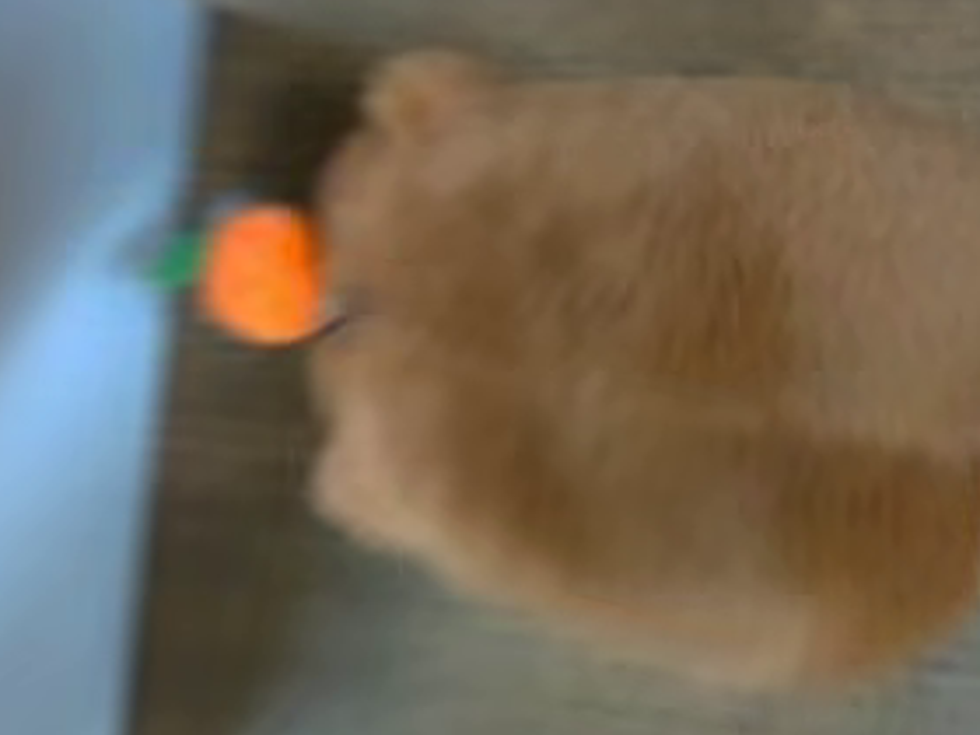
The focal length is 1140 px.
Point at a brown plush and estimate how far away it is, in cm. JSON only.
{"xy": [705, 281], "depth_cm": 13.1}
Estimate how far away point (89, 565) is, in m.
0.206
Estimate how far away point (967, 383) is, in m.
0.129
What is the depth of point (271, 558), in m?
0.223
